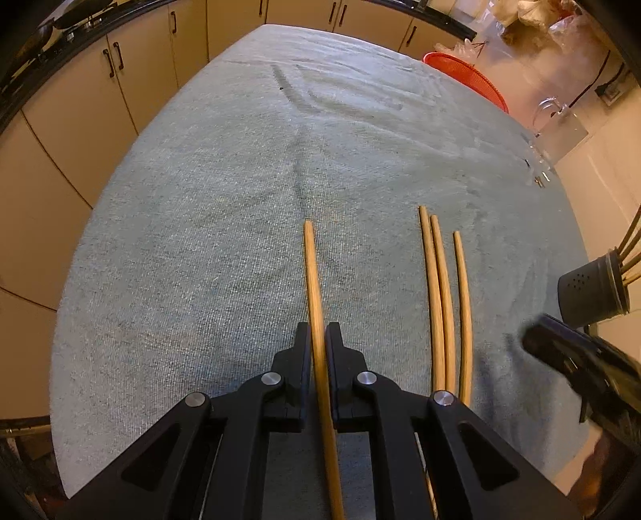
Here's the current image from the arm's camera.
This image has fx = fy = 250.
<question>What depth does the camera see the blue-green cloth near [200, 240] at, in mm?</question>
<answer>I'd estimate 133 mm.</answer>
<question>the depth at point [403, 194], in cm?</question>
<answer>The camera is 17.6 cm from point [403, 194].</answer>
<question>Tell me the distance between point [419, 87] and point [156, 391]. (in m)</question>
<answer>Just about 0.444 m.</answer>
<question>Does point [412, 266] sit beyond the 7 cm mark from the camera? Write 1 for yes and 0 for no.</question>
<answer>1</answer>
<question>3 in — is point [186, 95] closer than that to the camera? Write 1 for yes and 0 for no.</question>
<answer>0</answer>
